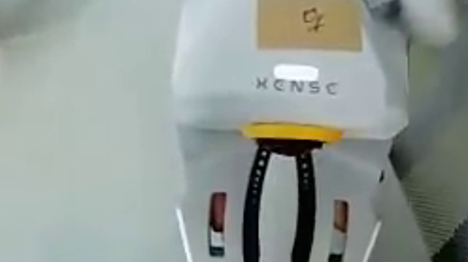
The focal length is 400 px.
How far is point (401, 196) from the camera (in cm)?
31.9
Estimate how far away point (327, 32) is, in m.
0.093
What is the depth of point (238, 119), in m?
0.099
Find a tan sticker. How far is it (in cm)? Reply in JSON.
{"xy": [293, 19], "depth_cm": 9.4}
